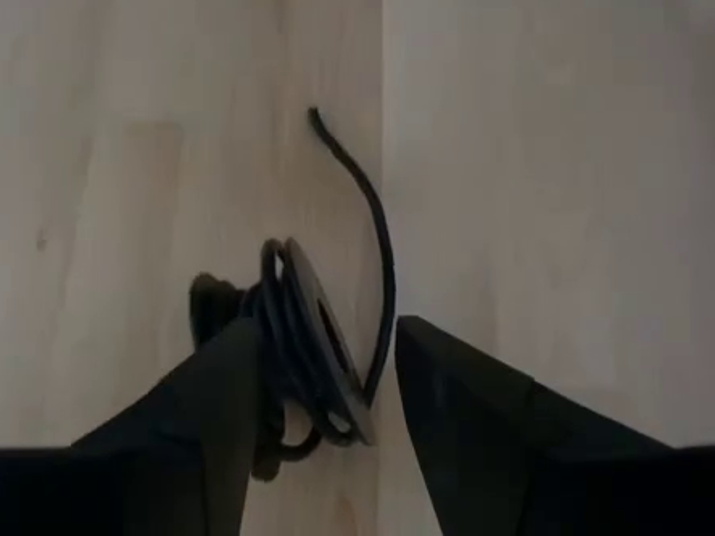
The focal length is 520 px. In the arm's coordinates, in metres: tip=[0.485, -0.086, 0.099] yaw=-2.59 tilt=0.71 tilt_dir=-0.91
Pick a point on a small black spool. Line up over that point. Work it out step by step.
Small black spool: at (311, 377)
Where the gripper would land: (329, 365)
Offset right in the image ≈ -0.005 m
Offset up in the image ≈ -0.003 m
Image right, in the arm's axes = (cos(yaw), sin(yaw)) = (cos(-2.59), sin(-2.59)) = (-0.852, -0.524)
Image up, in the arm's axes = (-sin(yaw), cos(yaw)) = (0.524, -0.852)
Move = offset right · image right + offset up · image up = -0.005 · (-0.852, -0.524) + (-0.003) · (0.524, -0.852) = (0.003, 0.005) m
Goal = tip + move = (0.485, -0.086) + (0.003, 0.005) = (0.488, -0.081) m
Distance to move = √(0.003² + 0.005²) = 0.006 m
Already lined up (within 0.02 m)? 0.006 < 0.02, so yes
